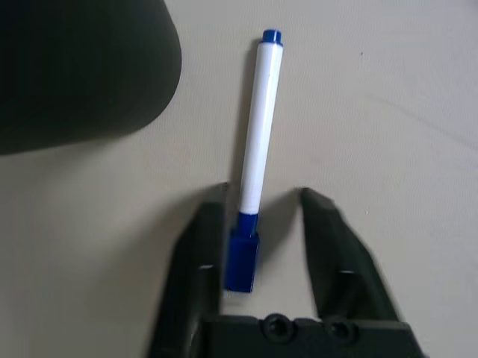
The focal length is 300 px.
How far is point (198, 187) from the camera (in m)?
0.127
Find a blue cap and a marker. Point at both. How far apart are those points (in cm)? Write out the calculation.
Blue cap: at (271, 36), depth ≈ 11.2 cm
Marker: at (244, 238), depth ≈ 12.2 cm
Difference across the image ≈ 7.9 cm
Depth difference = 12.2 - 11.2 = 1.0 cm
Straight-line distance = √(difference across the image² + depth difference²) = √(7.9² + 1.0²) = 8.0 cm
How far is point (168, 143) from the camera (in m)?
0.124
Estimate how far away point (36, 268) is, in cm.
13.1
